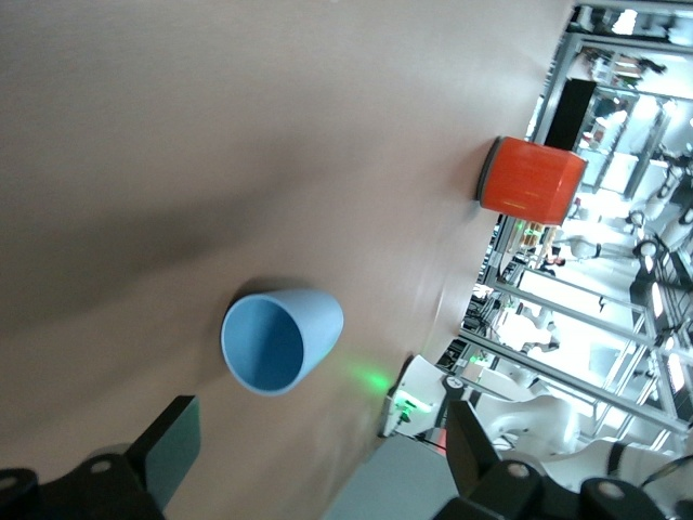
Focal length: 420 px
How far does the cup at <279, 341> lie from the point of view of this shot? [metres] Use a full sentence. Measured from the camera, the cup at <279, 341> is 0.394 m away.
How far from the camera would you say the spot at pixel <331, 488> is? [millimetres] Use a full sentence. From the lens, the spot at pixel <331, 488> is about 820 mm away.
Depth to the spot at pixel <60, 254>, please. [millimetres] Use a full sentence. The camera is separated from the spot at pixel <60, 254> by 203 mm.
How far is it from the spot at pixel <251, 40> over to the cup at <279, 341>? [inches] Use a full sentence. Measured in 3D, the distance from the spot at pixel <251, 40> to the cup at <279, 341> is 9.9 in.
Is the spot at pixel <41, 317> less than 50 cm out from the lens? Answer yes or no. yes
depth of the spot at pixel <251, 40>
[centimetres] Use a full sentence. From the viewpoint of this photo, the spot at pixel <251, 40> is 26.0 cm away.
